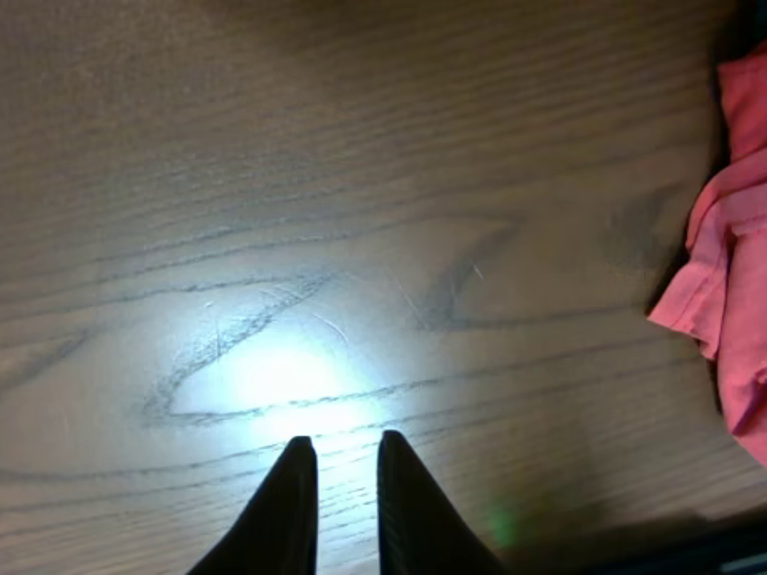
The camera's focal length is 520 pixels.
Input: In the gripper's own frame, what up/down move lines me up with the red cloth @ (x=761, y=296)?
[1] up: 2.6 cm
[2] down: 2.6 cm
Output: 2
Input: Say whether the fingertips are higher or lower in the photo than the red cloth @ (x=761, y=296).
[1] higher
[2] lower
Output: 2
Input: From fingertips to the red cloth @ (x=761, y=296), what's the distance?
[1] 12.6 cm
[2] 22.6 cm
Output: 2
